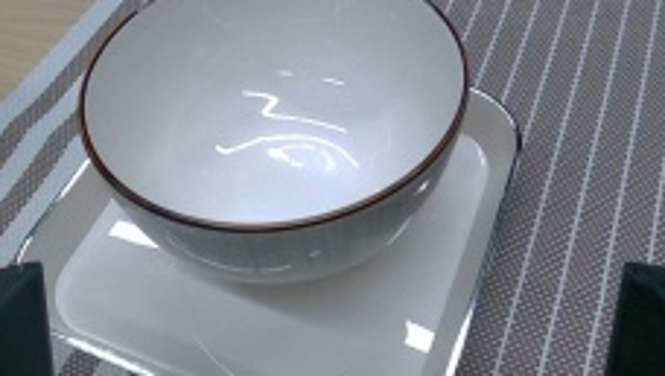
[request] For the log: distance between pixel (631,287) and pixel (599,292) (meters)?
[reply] 0.140 m
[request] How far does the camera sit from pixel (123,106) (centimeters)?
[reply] 20.3 cm
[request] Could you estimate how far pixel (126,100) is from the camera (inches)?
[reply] 8.1 in
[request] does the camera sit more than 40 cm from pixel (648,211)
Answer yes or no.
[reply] no
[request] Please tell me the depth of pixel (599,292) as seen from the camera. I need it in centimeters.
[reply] 21.9 cm
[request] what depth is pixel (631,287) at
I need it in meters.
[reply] 0.089 m
